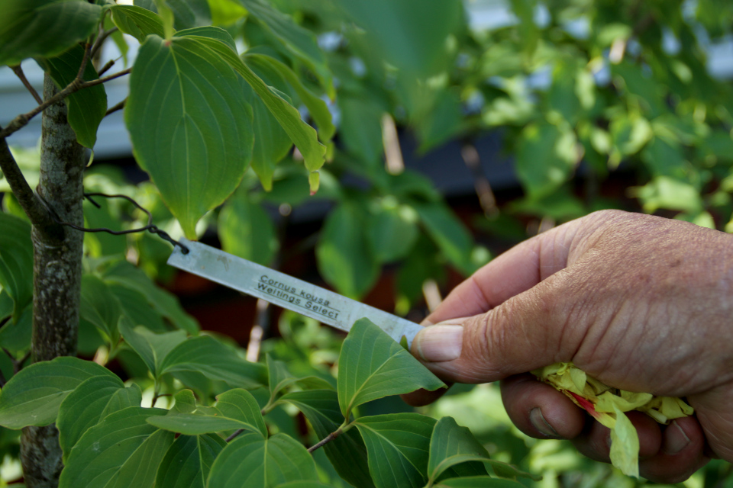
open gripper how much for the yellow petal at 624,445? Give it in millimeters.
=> 11 millimeters
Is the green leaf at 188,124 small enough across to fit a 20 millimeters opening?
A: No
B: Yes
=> A
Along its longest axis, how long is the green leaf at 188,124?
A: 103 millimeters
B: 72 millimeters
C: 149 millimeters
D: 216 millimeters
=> B
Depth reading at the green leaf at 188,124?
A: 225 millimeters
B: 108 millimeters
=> A
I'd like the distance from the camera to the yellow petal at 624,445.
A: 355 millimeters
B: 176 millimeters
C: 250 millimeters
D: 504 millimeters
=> C
